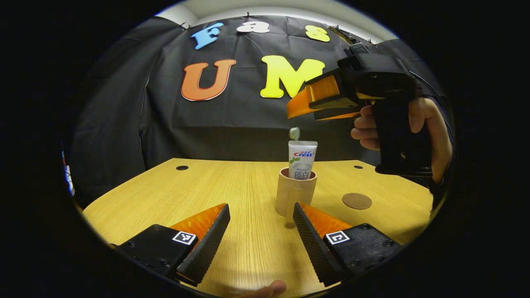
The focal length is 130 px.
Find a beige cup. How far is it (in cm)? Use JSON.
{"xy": [295, 191], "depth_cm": 19.3}
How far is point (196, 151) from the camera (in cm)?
60.4
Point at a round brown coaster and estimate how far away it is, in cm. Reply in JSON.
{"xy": [356, 201], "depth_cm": 25.8}
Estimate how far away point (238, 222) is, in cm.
20.9
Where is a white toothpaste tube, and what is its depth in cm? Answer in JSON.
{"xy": [302, 148], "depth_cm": 19.1}
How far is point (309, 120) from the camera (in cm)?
58.4
